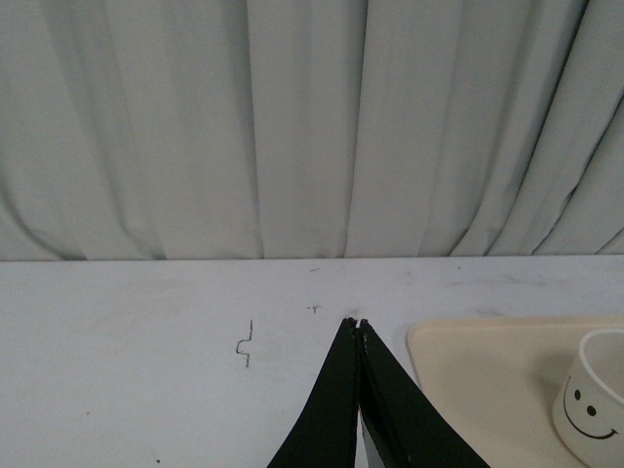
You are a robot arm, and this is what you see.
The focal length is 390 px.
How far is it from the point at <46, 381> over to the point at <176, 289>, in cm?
About 17.7 centimetres.
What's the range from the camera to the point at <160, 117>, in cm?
Maybe 43.5 centimetres.
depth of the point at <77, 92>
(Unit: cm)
Roughly 42.3 centimetres from the viewpoint.
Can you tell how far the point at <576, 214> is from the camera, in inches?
21.2 inches.
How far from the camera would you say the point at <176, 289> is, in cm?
Roughly 52.5 centimetres from the viewpoint.
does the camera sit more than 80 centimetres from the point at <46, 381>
no
